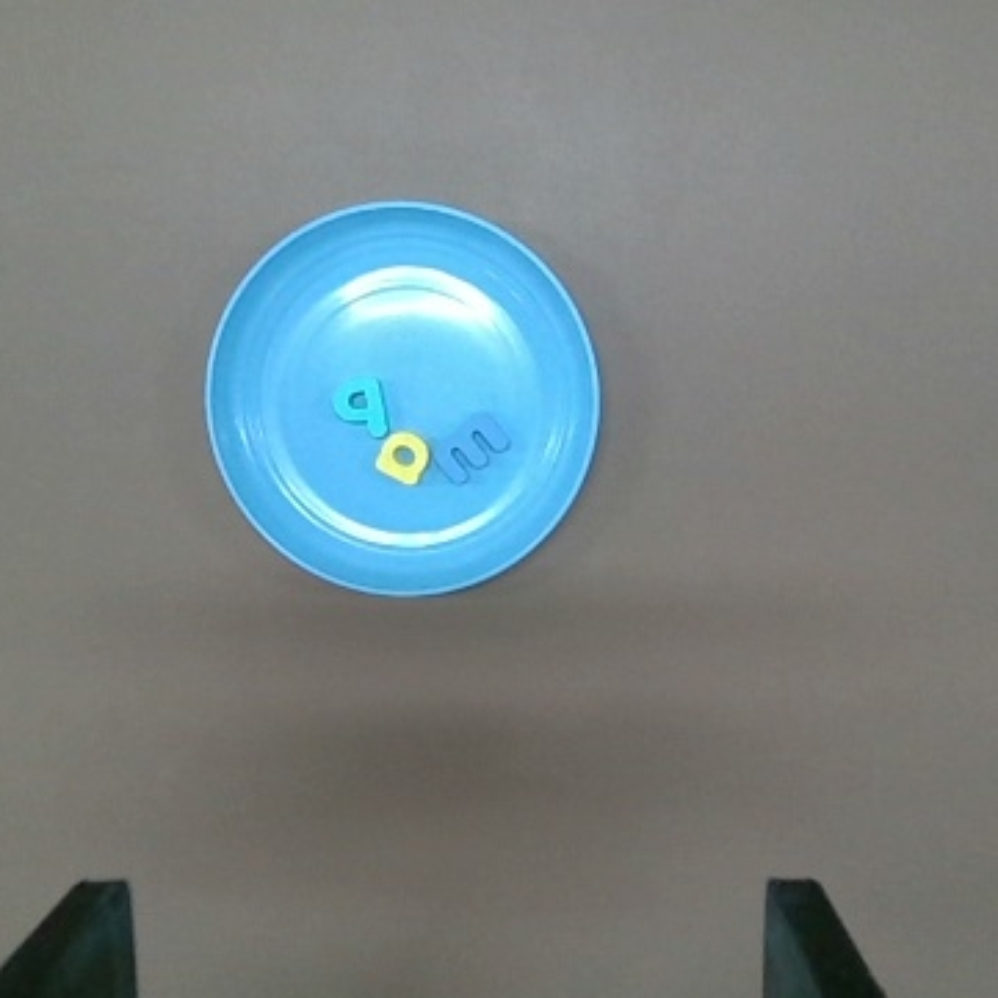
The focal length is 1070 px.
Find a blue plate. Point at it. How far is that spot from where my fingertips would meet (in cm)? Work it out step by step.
Where the fingertips would meet: pixel (452, 903), depth ~ 16.4 cm
Blue plate: pixel (405, 369), depth ~ 55.5 cm
Forward = object depth - fingertip depth = 55.5 - 16.4 = 39.1 cm
Right of the fingertips ~ -4.9 cm
Down from the fingertips ~ -12.9 cm
Straight-line distance = sqrt(forward**2 + right**2 + down**2) = sqrt(39.1**2 + (-4.9)**2 + (-12.9)**2) = 41.5 cm
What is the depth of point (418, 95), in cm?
54.1
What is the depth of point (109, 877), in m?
0.596
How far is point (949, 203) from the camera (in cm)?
54.9
